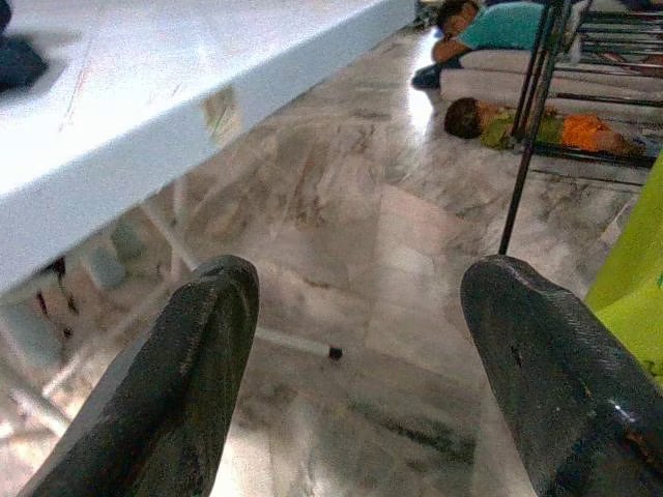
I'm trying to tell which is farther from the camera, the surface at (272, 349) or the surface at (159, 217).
I'd go with the surface at (272, 349).
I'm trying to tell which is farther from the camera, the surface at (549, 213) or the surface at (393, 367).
I'd go with the surface at (549, 213).
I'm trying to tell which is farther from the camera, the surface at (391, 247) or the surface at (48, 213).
I'd go with the surface at (391, 247).
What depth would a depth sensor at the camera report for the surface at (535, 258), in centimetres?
Roughly 111.6 centimetres.
